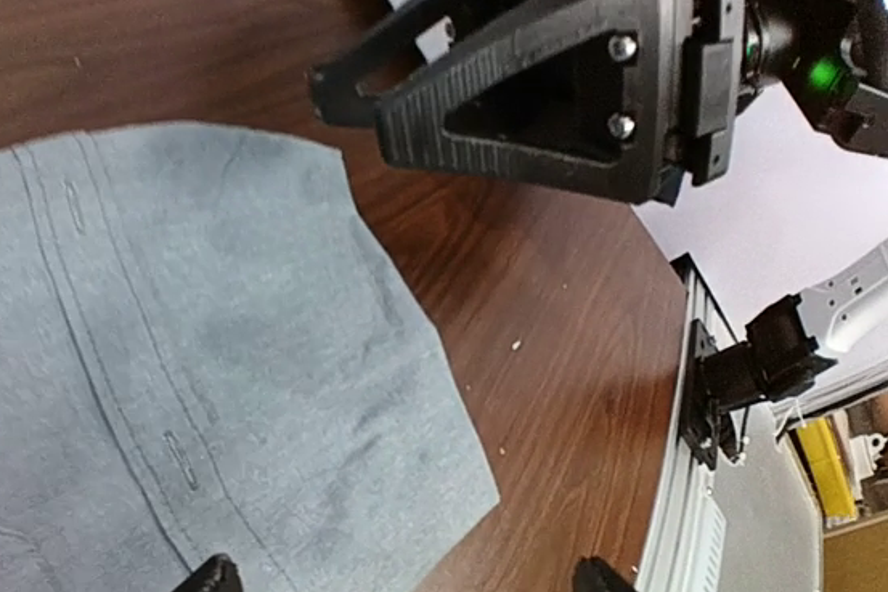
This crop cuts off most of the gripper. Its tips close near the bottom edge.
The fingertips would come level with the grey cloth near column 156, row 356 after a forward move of 4 inches.
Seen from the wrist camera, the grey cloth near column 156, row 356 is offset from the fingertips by 3 inches to the left.
